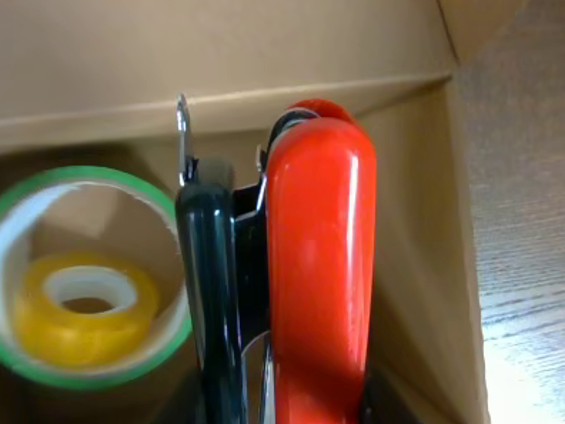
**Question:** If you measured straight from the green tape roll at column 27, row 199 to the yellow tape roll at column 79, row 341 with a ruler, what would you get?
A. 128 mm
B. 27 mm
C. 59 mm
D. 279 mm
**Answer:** C

